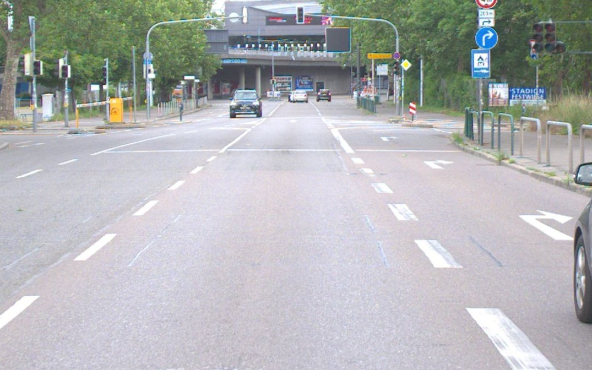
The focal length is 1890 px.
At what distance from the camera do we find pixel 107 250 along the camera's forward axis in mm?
17655

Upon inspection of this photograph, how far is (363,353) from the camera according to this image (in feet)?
36.0

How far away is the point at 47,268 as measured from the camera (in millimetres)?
15983

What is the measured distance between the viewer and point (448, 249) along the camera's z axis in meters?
17.9

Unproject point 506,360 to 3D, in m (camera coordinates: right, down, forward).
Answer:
(1.19, 0.99, 10.75)

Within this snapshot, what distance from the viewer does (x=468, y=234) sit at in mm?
19406

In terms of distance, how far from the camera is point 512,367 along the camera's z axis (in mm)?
10505

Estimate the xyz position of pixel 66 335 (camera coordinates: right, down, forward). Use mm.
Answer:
(-1423, 928, 11729)

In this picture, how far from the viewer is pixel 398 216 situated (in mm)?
22369

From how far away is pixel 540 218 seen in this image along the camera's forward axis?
22.2 m

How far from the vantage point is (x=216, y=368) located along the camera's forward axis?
34.1ft
